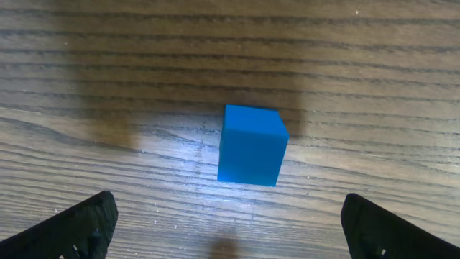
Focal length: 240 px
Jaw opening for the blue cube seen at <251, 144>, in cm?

That'd be about 2.7 centimetres.

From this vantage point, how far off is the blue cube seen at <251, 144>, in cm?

Around 9.5 centimetres.

